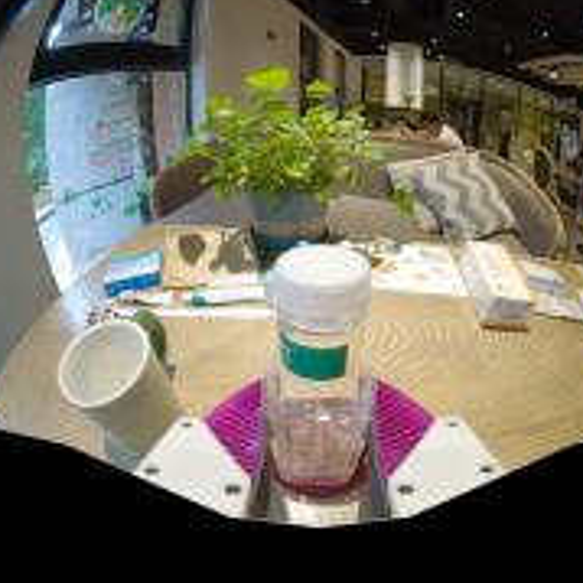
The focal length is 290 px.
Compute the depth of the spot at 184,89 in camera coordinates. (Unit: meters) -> 1.330 meters.
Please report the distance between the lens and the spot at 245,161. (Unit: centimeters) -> 37.3 centimeters.
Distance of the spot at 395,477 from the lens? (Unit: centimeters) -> 7.1 centimeters.
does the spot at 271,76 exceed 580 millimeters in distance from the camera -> No.
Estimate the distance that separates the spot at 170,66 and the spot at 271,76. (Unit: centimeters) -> 149.9 centimeters.
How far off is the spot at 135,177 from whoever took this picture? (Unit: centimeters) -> 122.1 centimeters.
